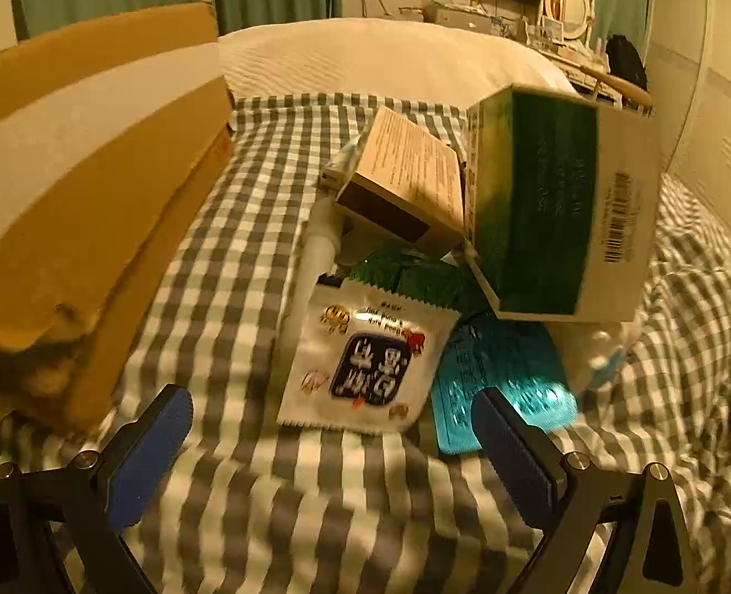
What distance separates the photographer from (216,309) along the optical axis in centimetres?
14.9

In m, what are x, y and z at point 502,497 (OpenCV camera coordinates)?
(0.053, 0.074, 0.103)

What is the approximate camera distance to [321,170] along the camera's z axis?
0.232 meters

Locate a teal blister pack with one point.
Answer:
(498, 383)

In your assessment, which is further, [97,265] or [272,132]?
[272,132]

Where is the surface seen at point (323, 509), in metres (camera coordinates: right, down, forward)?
(-0.012, 0.071, 0.097)

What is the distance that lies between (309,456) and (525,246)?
10.7 centimetres

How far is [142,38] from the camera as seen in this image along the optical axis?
0.347 feet

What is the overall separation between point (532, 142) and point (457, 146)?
0.694 feet

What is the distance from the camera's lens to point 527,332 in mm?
145

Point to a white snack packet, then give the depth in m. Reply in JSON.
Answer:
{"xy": [372, 356], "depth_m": 0.125}

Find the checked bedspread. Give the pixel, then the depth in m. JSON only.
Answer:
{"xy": [245, 494], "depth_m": 0.097}

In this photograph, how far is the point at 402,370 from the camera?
0.417 feet

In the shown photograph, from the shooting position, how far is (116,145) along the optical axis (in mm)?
108

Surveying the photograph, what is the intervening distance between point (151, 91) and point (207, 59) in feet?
0.301

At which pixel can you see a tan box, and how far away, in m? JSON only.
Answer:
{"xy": [410, 174], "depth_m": 0.184}

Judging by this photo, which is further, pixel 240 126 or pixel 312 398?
pixel 240 126

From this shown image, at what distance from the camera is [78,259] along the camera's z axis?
0.312 ft

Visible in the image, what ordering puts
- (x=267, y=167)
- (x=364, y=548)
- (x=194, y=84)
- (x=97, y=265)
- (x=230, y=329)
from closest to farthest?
(x=364, y=548) → (x=97, y=265) → (x=230, y=329) → (x=194, y=84) → (x=267, y=167)

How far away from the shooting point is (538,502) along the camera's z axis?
0.202 feet

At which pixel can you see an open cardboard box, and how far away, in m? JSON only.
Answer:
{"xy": [69, 202], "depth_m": 0.086}

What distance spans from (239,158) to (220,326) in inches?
6.66
